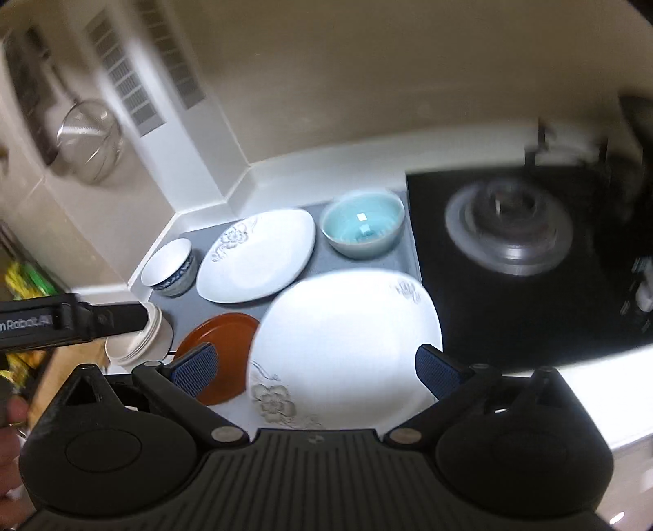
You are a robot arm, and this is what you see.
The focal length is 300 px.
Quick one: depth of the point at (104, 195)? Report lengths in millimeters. 462 millimeters from the camera.
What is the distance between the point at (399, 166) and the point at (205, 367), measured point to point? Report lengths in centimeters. It's about 54.5 centimeters.
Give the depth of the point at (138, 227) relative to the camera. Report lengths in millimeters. About 548 millimeters.
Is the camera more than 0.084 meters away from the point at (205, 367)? yep
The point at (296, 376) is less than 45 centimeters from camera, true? yep
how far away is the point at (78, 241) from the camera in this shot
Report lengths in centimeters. Somewhere near 43.9 centimeters.
